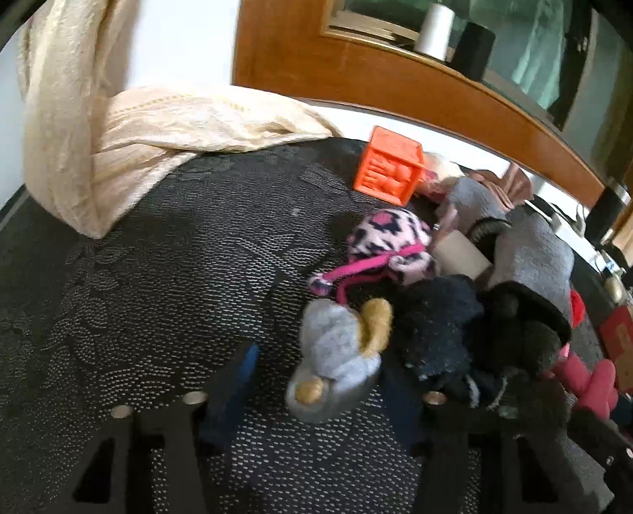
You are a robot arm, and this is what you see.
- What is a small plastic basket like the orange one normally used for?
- Holding small items
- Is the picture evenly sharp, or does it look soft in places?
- Somewhat soft in places
- What distance is there between pixel (x=375, y=373) and the dark navy sock at (x=439, y=320)?
- 3.5cm.
- In terms of depth, which comes first from the camera: pixel (x=219, y=119) or the dark navy sock at (x=439, y=320)?
- The dark navy sock at (x=439, y=320).
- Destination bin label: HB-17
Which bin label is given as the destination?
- HB-17
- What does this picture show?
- A pile of rolled socks and other soft items lies on a dark patterned surface with an orange plastic basket, a cream cloth and a wood-framed mirror or window nearby, and black gripper parts at the bottom.
